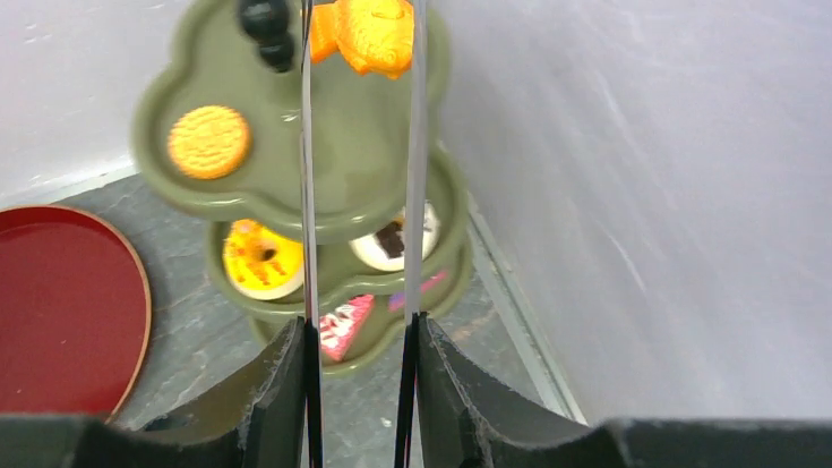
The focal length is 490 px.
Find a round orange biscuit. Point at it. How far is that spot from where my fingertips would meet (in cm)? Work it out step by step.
Where the fingertips would meet: pixel (363, 328), depth ~ 15.0 cm
Round orange biscuit: pixel (208, 139), depth ~ 29.0 cm
Forward = object depth - fingertip depth = 29.0 - 15.0 = 14.0 cm
Right of the fingertips ~ -9.4 cm
Down from the fingertips ~ -9.6 cm
Total distance = sqrt(forward**2 + right**2 + down**2) = sqrt(14.0**2 + (-9.4)**2 + (-9.6)**2) = 19.4 cm
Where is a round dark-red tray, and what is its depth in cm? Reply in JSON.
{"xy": [5, 306], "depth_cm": 52.4}
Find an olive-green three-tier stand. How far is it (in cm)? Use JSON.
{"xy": [344, 136], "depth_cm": 29.0}
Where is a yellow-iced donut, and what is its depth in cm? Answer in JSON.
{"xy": [262, 258], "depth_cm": 37.3}
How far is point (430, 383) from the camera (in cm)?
11.2
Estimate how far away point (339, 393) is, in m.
0.48
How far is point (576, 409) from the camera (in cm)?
48.3
